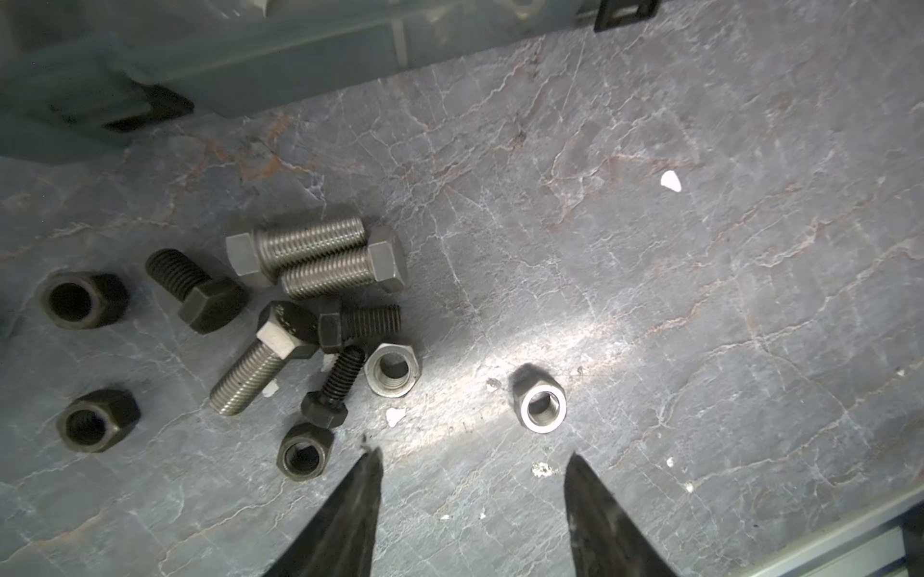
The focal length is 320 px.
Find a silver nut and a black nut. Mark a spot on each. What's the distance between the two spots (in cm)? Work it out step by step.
Silver nut: pixel (392, 365), depth ≈ 15.6 cm
Black nut: pixel (97, 419), depth ≈ 13.7 cm
Difference across the image ≈ 12.3 cm
Depth difference = 15.6 − 13.7 = 1.9 cm
Distance = √(difference across the image² + depth difference²) = √(12.3² + 1.9²) = 12.4 cm
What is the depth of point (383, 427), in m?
0.16
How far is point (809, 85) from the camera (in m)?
0.17
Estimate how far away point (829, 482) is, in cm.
20.2
